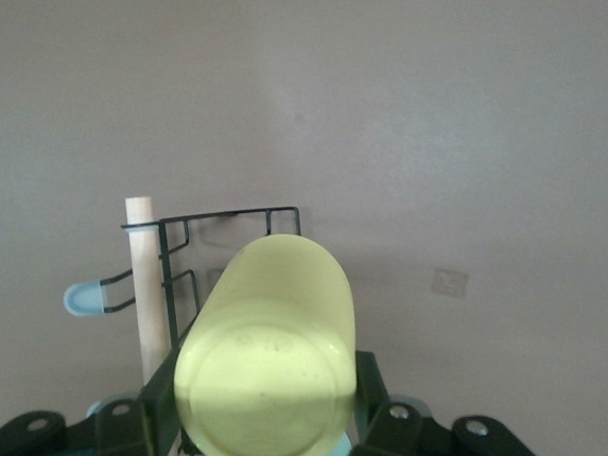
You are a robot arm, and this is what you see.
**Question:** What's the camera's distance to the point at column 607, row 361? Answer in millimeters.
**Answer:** Roughly 357 millimeters.

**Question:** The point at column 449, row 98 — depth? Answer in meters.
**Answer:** Roughly 0.355 meters.

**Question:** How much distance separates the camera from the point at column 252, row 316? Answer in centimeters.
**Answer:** Roughly 11.8 centimeters.

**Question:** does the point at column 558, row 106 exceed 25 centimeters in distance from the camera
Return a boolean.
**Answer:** True

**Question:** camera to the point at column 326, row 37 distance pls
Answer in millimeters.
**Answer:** Roughly 361 millimeters.

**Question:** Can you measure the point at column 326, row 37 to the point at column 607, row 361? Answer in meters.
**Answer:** Roughly 0.376 meters.

